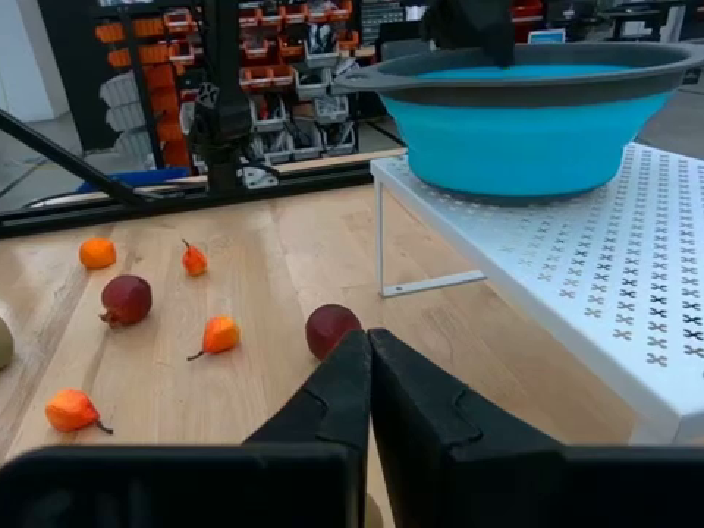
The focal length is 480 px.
Of the pair pixel 408,396 and pixel 346,153, the one farther out is pixel 346,153.
Of pixel 660,188 and pixel 141,314, the camera is farther from pixel 141,314.
Of the pair pixel 640,235 and pixel 56,272, the one farther out is pixel 56,272.
Measured in 3D, the distance from pixel 346,153 to pixel 141,314 is 213 cm.
Pixel 56,272 lies at a distance from pixel 640,235 of about 61 cm.
The camera sees pixel 622,421 at a depth of 33 cm.
